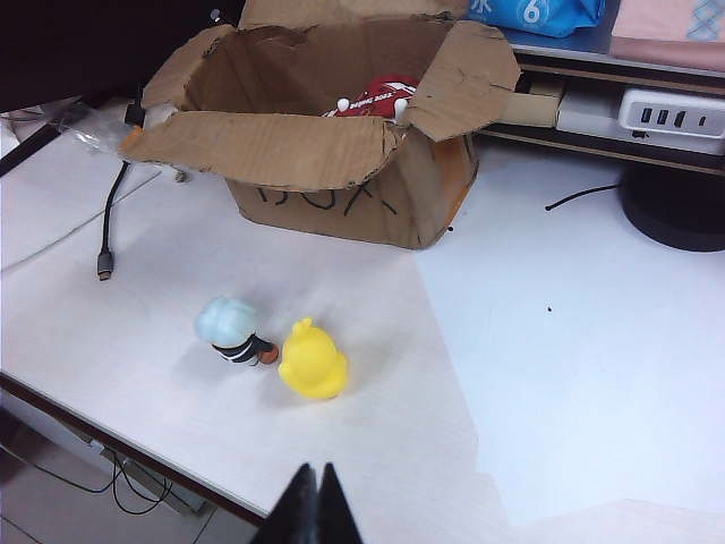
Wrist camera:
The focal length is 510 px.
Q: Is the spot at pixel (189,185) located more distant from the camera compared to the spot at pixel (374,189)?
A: Yep.
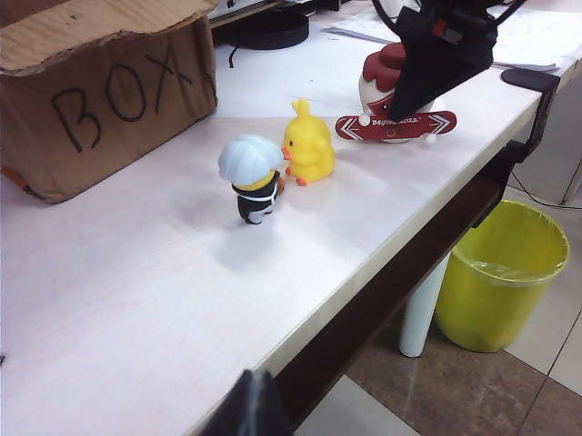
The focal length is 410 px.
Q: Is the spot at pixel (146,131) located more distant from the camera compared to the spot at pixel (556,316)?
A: Nope.
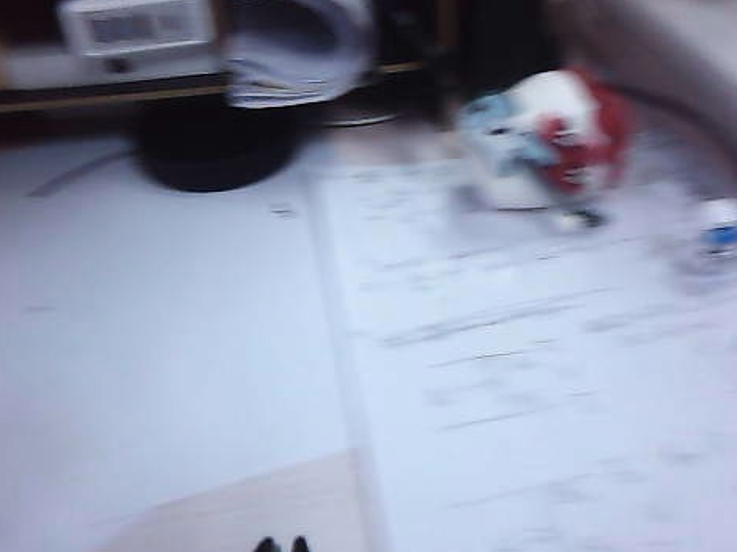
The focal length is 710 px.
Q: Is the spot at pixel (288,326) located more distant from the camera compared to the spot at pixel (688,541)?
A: Yep.
